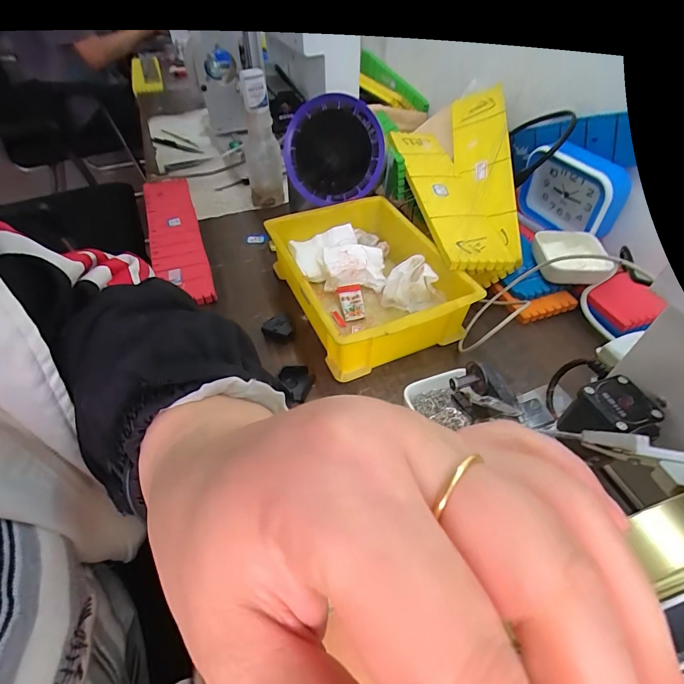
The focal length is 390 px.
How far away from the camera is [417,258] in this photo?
18.94 inches

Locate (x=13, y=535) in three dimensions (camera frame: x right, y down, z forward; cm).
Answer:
(-15.5, 9.1, 18.2)

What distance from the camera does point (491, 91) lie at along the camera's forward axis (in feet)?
2.134

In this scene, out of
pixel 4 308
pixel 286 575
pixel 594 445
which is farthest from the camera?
pixel 594 445

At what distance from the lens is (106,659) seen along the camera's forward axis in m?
0.256

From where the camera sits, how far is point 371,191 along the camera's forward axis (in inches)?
23.19

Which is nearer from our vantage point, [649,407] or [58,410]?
[58,410]

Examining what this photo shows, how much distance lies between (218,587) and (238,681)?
18 mm

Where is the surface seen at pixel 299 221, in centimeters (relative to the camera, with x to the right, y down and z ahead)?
(-5.8, -16.7, 53.4)

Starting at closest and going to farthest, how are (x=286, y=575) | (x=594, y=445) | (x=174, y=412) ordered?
(x=286, y=575), (x=174, y=412), (x=594, y=445)

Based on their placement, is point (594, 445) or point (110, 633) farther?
point (110, 633)

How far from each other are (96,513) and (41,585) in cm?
8.7

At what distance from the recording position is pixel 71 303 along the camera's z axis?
226 mm

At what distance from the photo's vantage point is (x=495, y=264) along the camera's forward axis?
1.465 ft

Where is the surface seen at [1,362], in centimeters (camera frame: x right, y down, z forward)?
(-15.1, 0.9, 17.1)

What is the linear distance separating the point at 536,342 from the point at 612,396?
188 millimetres

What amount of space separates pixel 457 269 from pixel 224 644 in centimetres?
41.9

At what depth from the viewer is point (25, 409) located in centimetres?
18.8

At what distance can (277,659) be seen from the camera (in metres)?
0.080

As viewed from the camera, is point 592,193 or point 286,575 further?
point 592,193

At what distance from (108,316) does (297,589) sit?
19.4 centimetres

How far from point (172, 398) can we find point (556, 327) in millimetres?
481

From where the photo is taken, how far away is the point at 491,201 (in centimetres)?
52.8
